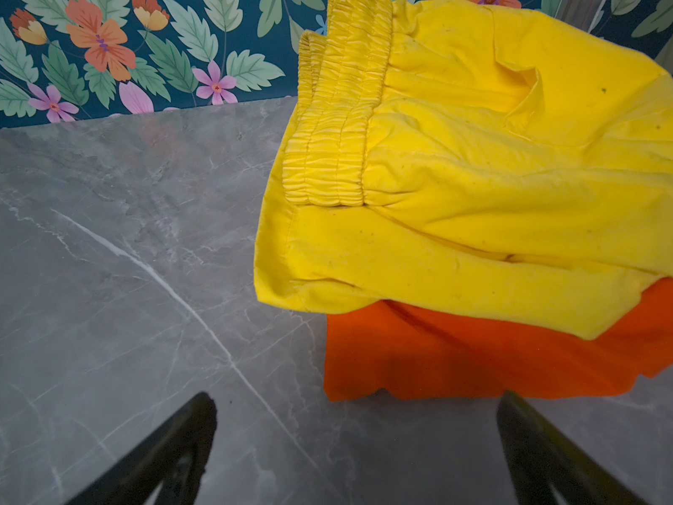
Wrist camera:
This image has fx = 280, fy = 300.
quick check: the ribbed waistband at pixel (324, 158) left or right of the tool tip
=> Left.
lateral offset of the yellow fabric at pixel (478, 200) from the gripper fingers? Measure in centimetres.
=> 6.2 cm to the right.
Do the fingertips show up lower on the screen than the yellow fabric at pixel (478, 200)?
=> Yes.
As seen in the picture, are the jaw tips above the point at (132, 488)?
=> Yes.
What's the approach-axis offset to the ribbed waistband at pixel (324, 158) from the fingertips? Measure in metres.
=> 0.099 m.
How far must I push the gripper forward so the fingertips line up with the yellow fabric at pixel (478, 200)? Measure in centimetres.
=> 6.8 cm.
